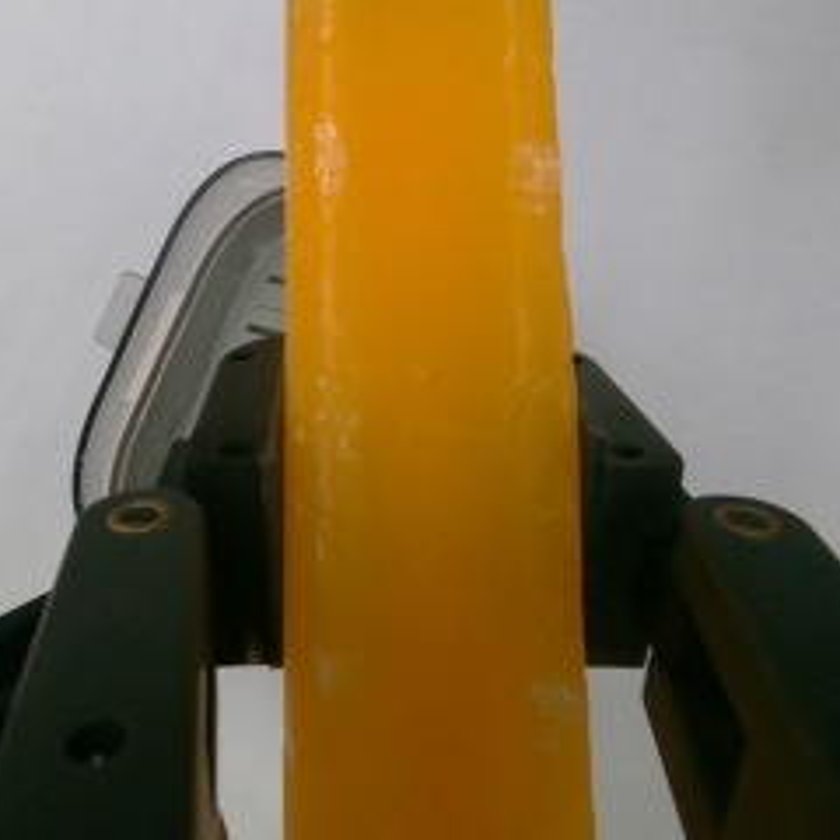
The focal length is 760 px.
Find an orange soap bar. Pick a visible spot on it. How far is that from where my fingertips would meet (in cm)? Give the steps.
Where the fingertips would meet: at (383, 387), depth ≈ 10.8 cm
Orange soap bar: at (428, 449), depth ≈ 8.3 cm
Forward = object depth - fingertip depth = 8.3 - 10.8 = -2.5 cm
Right of the fingertips ≈ 0.4 cm
Down from the fingertips ≈ 0.8 cm
Straight-line distance = √(forward² + right² + down²) = √((-2.5)² + 0.4² + 0.8²) = 2.7 cm
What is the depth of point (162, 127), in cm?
27.2
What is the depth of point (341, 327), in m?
0.085
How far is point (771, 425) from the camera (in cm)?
23.0
